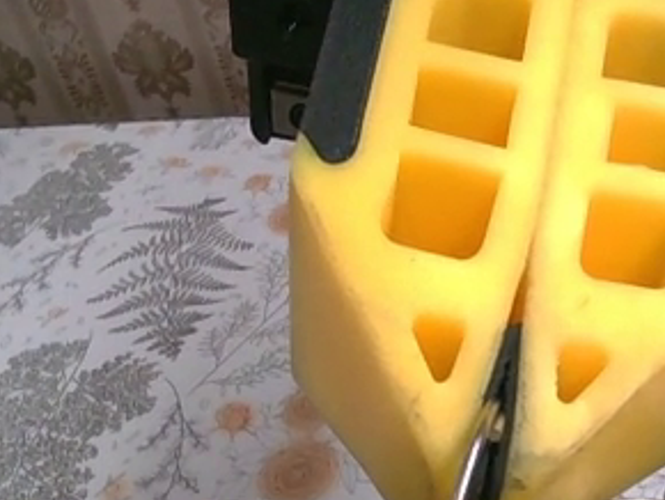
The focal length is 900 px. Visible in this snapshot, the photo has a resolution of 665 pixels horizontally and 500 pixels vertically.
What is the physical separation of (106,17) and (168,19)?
0.168ft

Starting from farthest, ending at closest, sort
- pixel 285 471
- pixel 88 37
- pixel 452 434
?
1. pixel 88 37
2. pixel 285 471
3. pixel 452 434

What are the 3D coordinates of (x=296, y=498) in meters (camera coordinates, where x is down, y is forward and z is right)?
(0.118, 0.424, -0.016)

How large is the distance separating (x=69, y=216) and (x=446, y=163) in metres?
0.606

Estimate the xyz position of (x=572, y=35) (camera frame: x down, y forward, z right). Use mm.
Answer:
(-23, 96, 26)

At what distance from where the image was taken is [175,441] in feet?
1.545

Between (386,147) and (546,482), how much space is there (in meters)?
0.037

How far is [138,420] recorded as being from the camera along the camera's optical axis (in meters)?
0.489

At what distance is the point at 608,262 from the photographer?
3.63 inches

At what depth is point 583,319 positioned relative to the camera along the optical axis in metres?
0.082

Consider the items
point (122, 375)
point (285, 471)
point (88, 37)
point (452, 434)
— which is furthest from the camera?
point (88, 37)

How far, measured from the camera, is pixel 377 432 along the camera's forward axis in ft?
0.291

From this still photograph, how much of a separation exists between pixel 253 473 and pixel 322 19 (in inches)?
13.28

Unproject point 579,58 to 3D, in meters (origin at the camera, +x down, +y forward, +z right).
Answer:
(-0.021, 0.095, 0.026)

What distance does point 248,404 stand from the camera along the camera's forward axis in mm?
481

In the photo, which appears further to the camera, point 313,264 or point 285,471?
point 285,471

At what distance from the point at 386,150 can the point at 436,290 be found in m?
0.016

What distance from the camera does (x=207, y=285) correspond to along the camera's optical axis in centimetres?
57.1

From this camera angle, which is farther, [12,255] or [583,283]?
[12,255]

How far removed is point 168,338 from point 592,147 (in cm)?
46.9

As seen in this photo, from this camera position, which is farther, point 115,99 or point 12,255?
point 115,99

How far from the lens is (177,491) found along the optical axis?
1.459 feet

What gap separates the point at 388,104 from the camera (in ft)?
0.310
